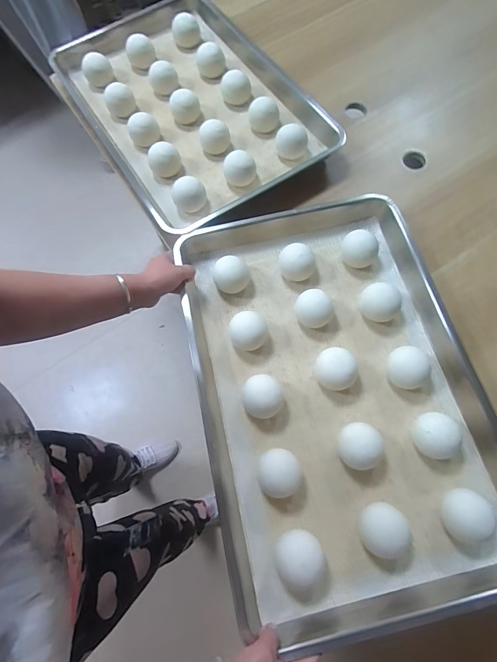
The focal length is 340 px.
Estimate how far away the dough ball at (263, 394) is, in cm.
50.3
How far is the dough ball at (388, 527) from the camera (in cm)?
44.2
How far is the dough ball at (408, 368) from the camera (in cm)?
51.7
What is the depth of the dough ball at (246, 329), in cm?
54.4
